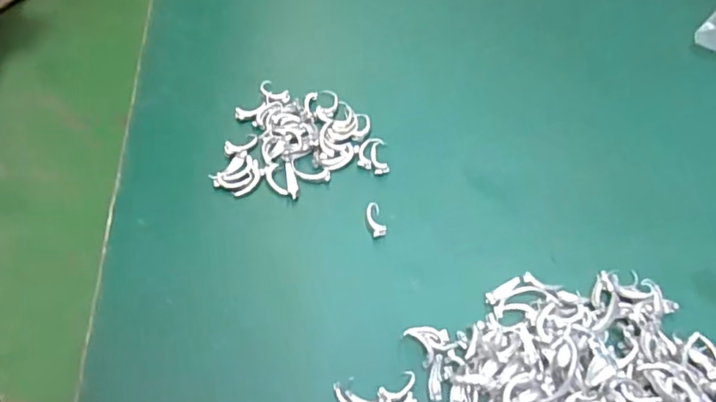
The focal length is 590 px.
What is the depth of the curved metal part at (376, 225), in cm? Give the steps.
Endpoints: (368, 203), (382, 237)
Real size: about 2.0 cm
Size in the image = sqrt((382 - 368)^2 + (237 - 203)^2) = 37 px
Depth = focal length * real size / size in the image = 590 * 2.0 / 37 = 31.9 cm
